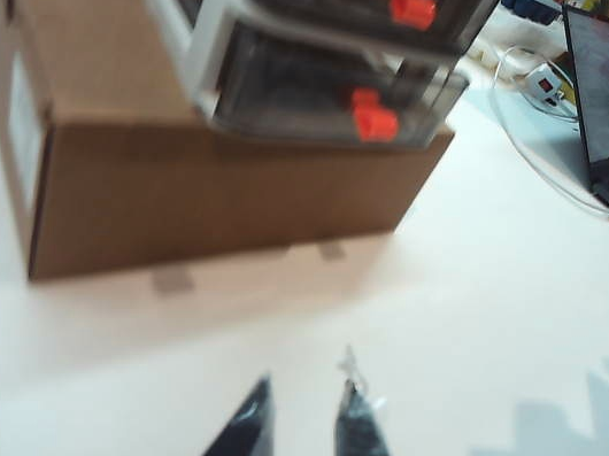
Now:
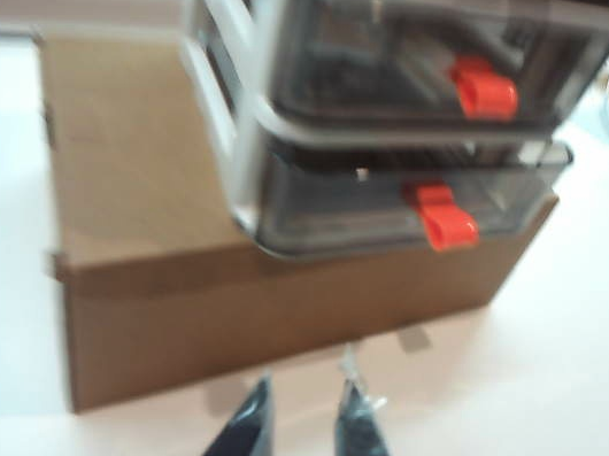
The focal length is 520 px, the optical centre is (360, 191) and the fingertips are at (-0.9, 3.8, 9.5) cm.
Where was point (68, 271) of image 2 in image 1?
[51, 119]
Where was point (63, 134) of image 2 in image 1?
[29, 10]
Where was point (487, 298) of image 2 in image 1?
[393, 224]
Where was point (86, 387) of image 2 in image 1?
[47, 255]
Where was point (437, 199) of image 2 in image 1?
[368, 100]
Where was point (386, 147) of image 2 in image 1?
[330, 45]
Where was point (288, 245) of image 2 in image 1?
[245, 127]
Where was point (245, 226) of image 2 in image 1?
[204, 111]
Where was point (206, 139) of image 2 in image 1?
[160, 42]
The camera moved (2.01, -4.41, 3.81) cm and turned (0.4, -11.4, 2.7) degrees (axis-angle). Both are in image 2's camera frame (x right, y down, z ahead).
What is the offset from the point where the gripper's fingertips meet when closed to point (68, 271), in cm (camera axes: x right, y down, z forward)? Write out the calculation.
Match in image 1: (51, 119)
Lens distortion: small
With the camera's turn undone = (51, 119) rotated by (-0.4, 11.4, -2.7) degrees = (175, 140)
Disparity in y = 140 - 271 = -131 px
Pixels from centre = 140 - 191 = -51 px
Depth = (focal length * move down - pixels from centre * move ahead) / disparity = (520 * (-4.41) - (-51) * 3.81) / (-131) = (-2293.2 - (-194.31)) / (-131) = -2098.89 / (-131) = 16.0 cm
Right of the camera = (x - centre x) * depth / focal length = (68 - 360) * 16.0 / 520 = -9.0 cm
Down from the camera = (y - centre y) * depth / focal length = (271 - 191) * 16.0 / 520 = 2.5 cm
Offset = (right, down, depth) - fingertips = (-9.0, 2.5, 16.0) - (-0.9, 3.8, 9.5) = (-8.1, -1.3, 6.5) cm
Between the fingers? no
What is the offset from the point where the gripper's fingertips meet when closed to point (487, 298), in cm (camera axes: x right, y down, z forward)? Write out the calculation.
Match in image 1: (393, 224)
Lens distortion: small
With the camera's turn undone = (393, 224) rotated by (-0.4, 11.4, -2.7) degrees = (501, 225)
Disparity in y = 225 - 298 = -73 px
Pixels from centre = 225 - 191 = 34 px
Depth = (focal length * move down - pixels from centre * move ahead) / disparity = (520 * (-4.41) - 34 * 3.81) / (-73) = (-2293.2 - 129.54) / (-73) = -2422.74 / (-73) = 33.2 cm
Right of the camera = (x - centre x) * depth / focal length = (487 - 360) * 33.2 / 520 = 8.1 cm
Down from the camera = (y - centre y) * depth / focal length = (298 - 191) * 33.2 / 520 = 6.8 cm
Offset = (right, down, depth) - fingertips = (8.1, 6.8, 33.2) - (-0.9, 3.8, 9.5) = (9.0, 3.0, 23.7) cm
Between the fingers? no
